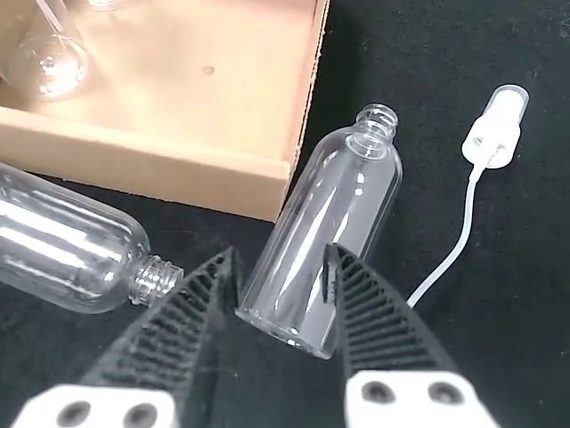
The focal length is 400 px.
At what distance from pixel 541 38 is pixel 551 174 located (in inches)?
3.51

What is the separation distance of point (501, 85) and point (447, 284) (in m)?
0.12

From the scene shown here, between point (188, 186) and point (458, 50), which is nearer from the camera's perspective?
point (188, 186)

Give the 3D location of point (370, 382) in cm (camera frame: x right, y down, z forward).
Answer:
(1.8, 3.4, 8.0)

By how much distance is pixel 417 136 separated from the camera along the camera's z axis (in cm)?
21.1

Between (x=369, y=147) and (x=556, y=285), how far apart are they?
0.365 ft

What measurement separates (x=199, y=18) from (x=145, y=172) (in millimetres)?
112

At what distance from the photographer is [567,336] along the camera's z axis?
18.0 cm

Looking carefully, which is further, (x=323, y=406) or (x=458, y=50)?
(x=458, y=50)

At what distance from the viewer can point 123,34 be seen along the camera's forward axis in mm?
221

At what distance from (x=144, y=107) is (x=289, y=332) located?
135mm

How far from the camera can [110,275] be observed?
154mm

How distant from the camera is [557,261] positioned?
0.19m

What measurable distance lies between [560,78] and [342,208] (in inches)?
6.62

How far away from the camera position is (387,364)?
0.286 feet

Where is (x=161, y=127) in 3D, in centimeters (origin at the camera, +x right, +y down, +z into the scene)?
(-5.9, -4.2, 20.3)

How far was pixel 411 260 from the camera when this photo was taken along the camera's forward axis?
188 mm

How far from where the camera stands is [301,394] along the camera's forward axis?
0.17 m

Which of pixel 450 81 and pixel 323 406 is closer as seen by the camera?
pixel 323 406

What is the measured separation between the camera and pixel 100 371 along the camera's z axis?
0.275 ft

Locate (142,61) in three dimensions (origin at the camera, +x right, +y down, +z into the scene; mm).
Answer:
(-73, -79, 216)
